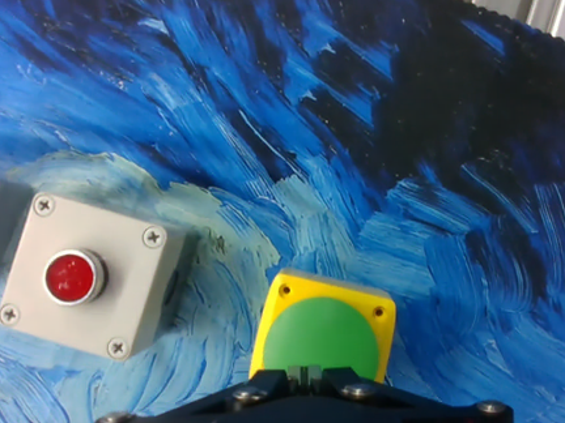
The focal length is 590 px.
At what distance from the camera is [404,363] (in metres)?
0.383

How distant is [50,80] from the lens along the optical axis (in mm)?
407

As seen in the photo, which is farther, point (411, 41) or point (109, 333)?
point (411, 41)

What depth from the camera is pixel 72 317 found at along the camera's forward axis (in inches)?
12.42

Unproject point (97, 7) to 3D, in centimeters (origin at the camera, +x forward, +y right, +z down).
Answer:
(40.7, -12.4, -13.8)

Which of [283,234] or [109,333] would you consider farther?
[283,234]

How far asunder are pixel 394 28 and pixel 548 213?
160 millimetres

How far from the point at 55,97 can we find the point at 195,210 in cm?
12.1

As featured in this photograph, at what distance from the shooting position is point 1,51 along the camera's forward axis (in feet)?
1.345

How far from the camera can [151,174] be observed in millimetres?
398

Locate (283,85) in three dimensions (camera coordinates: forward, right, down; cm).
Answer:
(39.7, 0.1, -8.5)

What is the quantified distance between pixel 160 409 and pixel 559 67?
346 millimetres

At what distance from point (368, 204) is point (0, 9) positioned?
280 millimetres

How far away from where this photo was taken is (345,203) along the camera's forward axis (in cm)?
39.0

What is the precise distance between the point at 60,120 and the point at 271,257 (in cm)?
16.8

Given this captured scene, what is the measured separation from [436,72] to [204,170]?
0.168m

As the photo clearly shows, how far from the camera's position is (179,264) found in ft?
1.219

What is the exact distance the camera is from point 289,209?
0.389m

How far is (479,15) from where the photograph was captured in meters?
0.391

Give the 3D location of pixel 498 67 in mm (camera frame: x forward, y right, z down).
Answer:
(388, 144, -96)
